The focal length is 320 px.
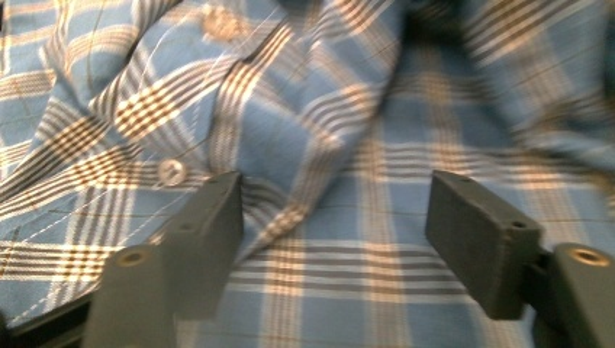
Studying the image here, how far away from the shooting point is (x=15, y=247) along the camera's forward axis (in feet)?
0.384

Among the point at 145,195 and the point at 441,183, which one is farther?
the point at 145,195

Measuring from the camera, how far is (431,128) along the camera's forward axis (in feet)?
0.468

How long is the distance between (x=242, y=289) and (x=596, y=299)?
0.299 ft

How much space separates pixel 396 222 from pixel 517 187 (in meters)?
0.048

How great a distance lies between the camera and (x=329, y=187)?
129mm

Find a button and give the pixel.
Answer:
[171,171]

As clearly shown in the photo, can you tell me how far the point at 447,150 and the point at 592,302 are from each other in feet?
0.304

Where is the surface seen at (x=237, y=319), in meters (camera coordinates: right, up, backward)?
(-0.023, -0.048, -0.103)

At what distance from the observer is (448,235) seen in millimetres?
81

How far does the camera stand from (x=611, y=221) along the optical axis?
0.117 meters

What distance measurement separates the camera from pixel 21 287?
10.9 cm

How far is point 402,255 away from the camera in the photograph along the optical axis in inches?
4.32

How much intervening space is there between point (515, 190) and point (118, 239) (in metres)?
0.151

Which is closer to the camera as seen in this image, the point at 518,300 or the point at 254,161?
the point at 518,300

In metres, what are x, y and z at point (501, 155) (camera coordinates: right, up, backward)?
(0.083, 0.008, -0.134)

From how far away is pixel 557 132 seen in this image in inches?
5.00

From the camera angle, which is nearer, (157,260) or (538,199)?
(157,260)
